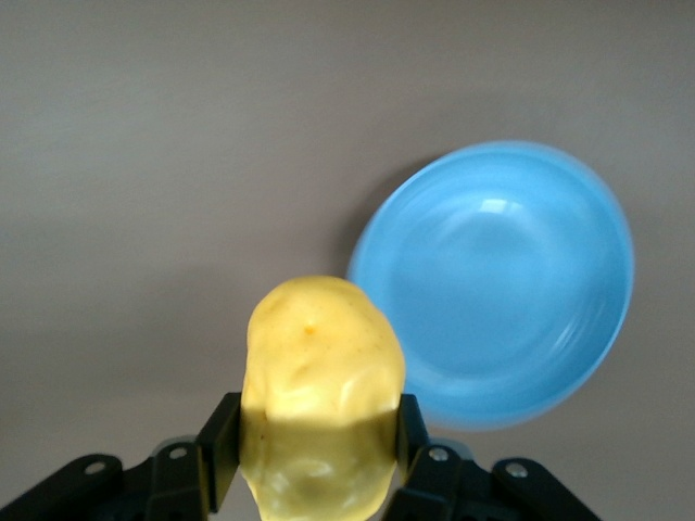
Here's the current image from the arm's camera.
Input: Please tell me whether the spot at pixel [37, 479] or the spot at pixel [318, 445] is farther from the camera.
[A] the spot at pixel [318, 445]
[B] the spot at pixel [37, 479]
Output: B
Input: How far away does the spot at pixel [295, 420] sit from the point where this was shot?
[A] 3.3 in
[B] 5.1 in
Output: B
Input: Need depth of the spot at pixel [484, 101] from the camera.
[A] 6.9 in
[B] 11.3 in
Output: B
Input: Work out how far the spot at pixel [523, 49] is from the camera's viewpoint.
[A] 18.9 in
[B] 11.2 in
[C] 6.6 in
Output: B
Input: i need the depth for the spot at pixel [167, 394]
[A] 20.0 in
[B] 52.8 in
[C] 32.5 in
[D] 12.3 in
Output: D
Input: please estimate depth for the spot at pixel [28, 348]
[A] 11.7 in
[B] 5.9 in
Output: A
